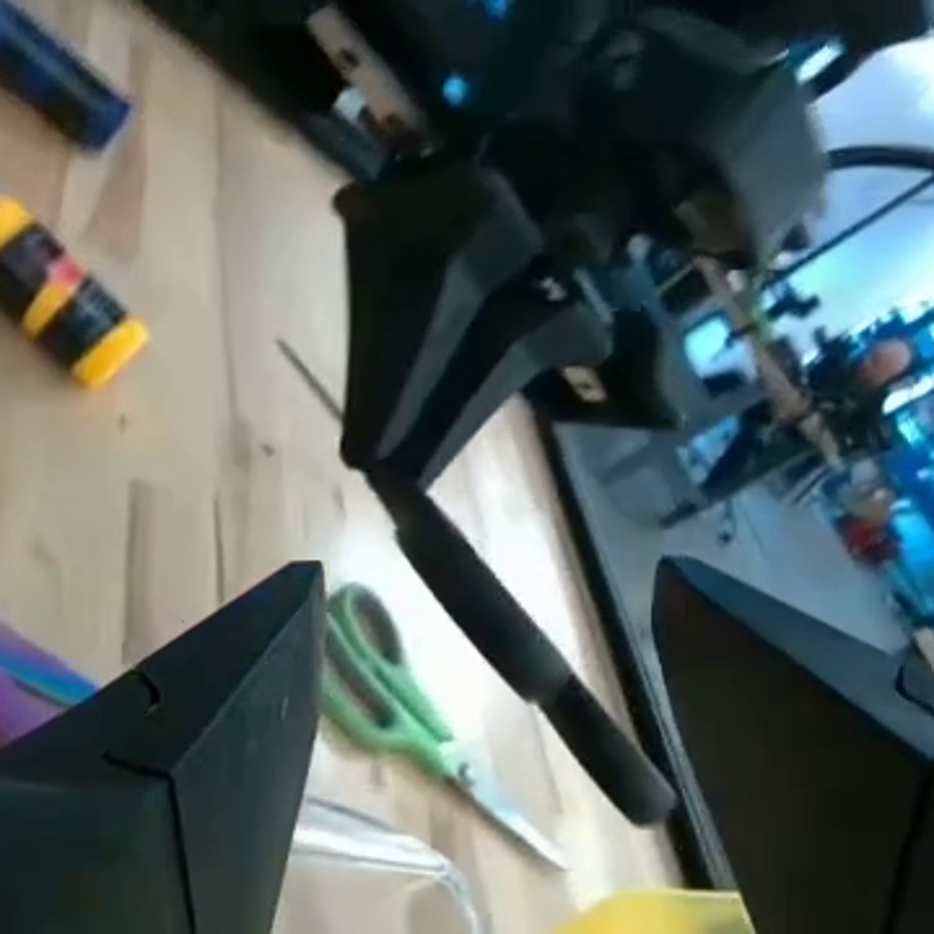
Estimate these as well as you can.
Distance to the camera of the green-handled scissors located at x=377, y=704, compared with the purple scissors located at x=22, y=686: farther.
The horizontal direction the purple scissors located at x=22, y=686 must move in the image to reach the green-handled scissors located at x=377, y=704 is right.
